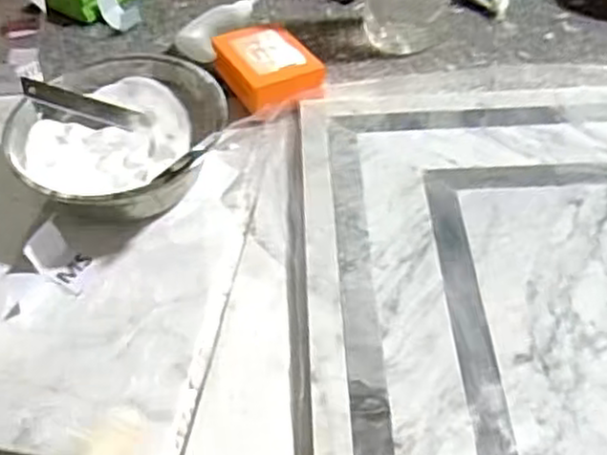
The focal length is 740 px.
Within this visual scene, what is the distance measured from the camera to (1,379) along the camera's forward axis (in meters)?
0.41

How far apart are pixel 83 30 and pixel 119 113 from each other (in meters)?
0.18

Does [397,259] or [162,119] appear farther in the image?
[162,119]

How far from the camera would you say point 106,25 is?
2.169 feet

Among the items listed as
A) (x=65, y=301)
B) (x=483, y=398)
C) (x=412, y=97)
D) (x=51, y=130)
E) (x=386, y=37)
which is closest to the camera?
(x=483, y=398)

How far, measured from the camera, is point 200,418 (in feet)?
1.31

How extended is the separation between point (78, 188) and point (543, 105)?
33.1cm

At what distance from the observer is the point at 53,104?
0.51m

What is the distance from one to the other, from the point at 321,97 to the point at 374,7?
0.357ft

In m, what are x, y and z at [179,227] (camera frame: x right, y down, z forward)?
(-0.083, 0.000, 0.489)

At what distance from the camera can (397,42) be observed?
0.63 m

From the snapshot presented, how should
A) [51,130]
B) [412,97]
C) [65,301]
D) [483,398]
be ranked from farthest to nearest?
[412,97], [51,130], [65,301], [483,398]

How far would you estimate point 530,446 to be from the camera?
1.218ft

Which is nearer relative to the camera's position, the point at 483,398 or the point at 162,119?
the point at 483,398

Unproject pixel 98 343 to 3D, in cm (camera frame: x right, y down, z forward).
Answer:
(-12.0, 6.8, 42.8)

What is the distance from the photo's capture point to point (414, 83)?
58.8cm

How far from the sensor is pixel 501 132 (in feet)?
1.71

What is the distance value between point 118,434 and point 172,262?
0.17 m

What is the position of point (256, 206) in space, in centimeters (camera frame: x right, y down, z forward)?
(-3.2, -1.4, 49.9)

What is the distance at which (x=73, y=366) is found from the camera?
419 mm

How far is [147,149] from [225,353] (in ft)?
0.53

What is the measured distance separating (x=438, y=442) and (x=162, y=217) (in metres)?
0.23

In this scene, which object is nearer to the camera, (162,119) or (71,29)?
(162,119)
